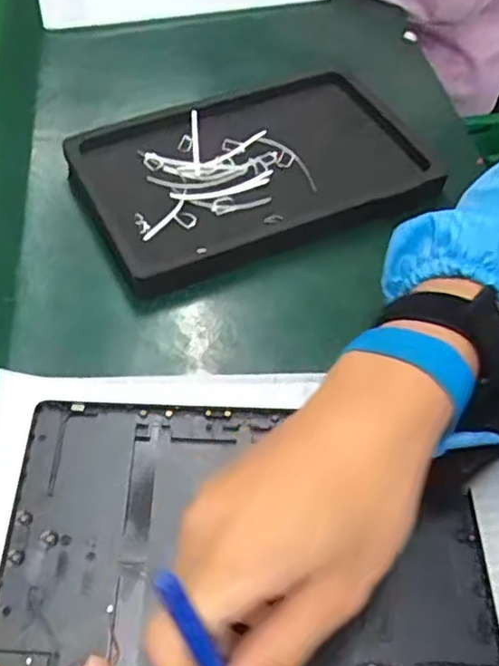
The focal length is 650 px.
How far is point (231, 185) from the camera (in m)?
0.466
